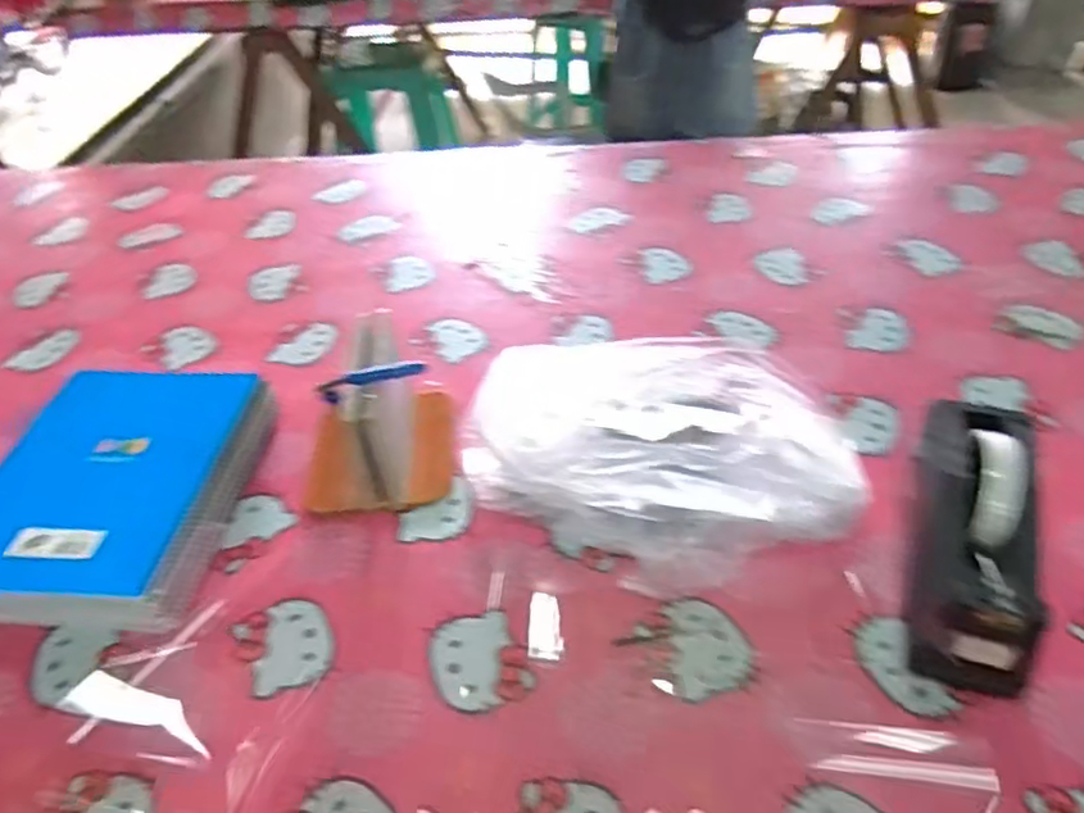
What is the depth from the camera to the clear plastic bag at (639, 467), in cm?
66.1
